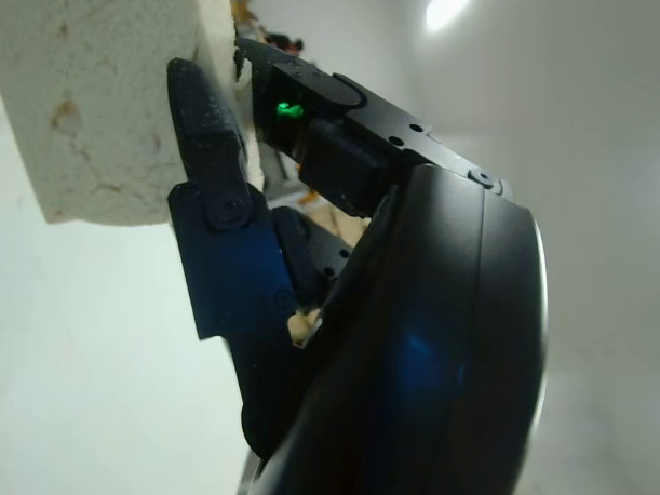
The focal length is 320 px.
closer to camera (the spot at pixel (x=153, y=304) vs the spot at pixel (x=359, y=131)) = spot at pixel (x=359, y=131)
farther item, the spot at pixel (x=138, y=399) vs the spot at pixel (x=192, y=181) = spot at pixel (x=138, y=399)
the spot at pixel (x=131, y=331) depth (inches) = 16
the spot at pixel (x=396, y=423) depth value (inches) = 2
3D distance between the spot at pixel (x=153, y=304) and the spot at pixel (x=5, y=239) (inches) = 8
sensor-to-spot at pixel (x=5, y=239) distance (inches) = 11
